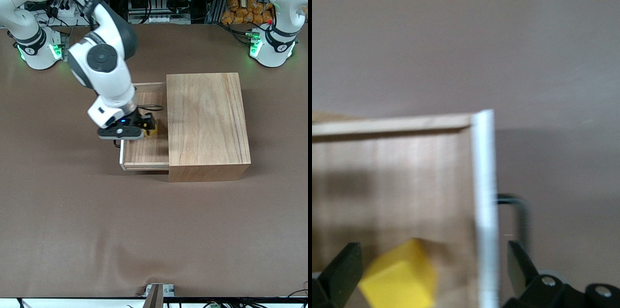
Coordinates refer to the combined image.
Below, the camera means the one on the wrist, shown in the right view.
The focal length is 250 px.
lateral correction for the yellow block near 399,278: Left by 1 inch.
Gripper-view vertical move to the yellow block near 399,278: Down.
